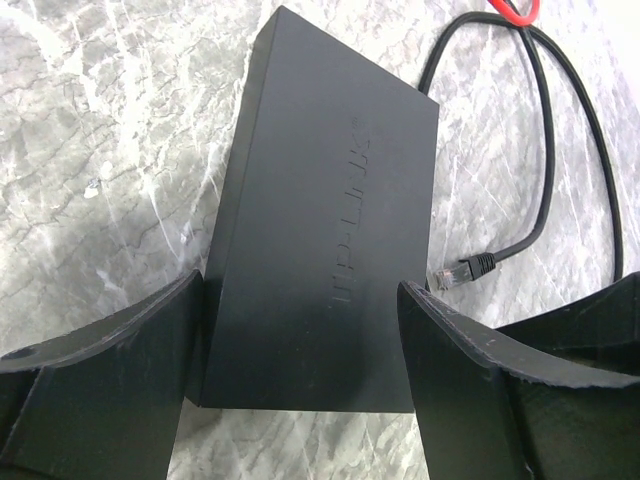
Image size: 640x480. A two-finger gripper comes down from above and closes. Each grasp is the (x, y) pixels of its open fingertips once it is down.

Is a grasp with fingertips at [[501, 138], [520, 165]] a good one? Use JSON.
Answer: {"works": false, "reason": "misses"}

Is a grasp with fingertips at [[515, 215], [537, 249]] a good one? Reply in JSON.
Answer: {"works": true}

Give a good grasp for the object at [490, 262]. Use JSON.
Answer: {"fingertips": [[533, 188], [551, 208]]}

